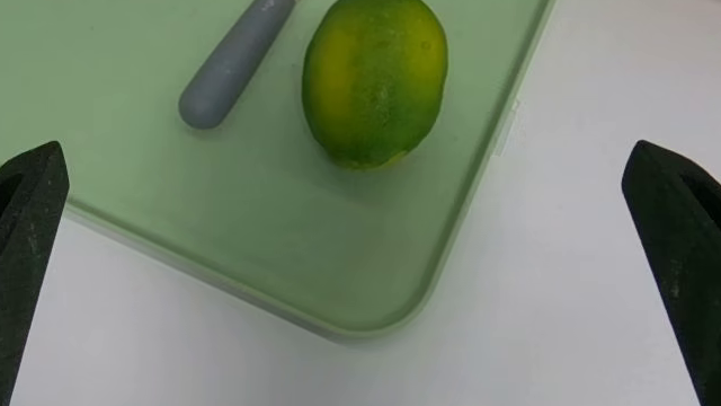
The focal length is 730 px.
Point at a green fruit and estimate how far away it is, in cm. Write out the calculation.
Pixel: (376, 61)
Edges: (303, 77), (445, 77)
Span in pixels = 445 - 303 = 142 px
Real span ~ 6.1 cm
Distance = focal length * real span / span in pixels = 730 * 6.1 / 142 = 31.4 cm
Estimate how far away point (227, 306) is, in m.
0.35
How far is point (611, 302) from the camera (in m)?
0.32
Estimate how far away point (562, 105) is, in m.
0.35
